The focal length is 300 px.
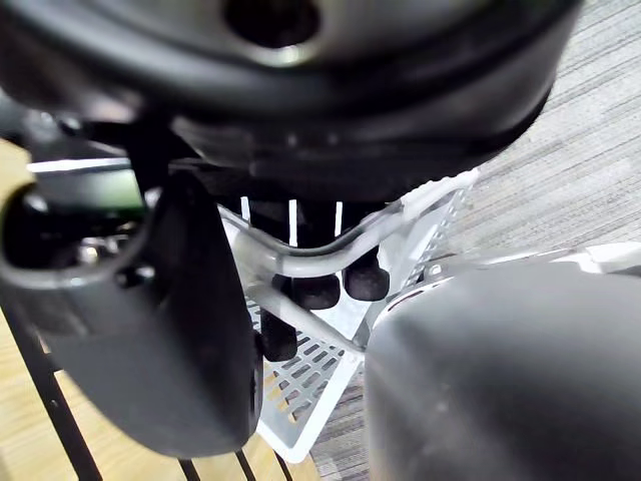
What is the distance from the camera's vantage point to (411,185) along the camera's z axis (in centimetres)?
6.7

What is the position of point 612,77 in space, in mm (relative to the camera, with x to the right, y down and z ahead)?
(614, -360, 635)

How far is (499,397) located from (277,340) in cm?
7.6

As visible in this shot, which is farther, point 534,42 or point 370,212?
point 370,212

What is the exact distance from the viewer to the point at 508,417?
0.256 ft

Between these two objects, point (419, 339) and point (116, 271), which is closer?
point (116, 271)

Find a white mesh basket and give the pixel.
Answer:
(321, 372)

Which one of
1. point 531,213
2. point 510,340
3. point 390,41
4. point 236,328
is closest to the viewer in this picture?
point 390,41

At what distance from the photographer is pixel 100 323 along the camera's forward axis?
0.051 metres

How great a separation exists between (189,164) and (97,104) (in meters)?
0.015

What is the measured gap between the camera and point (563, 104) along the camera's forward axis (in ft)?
2.156

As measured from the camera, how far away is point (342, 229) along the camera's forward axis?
103mm

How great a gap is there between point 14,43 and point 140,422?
7.8 centimetres

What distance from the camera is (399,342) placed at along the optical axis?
0.123 m

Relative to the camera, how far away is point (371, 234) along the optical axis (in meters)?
0.098

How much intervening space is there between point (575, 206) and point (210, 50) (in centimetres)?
88.7

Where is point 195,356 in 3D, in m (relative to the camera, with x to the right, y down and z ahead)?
(-0.027, 0.023, 0.063)

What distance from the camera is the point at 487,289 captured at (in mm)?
122
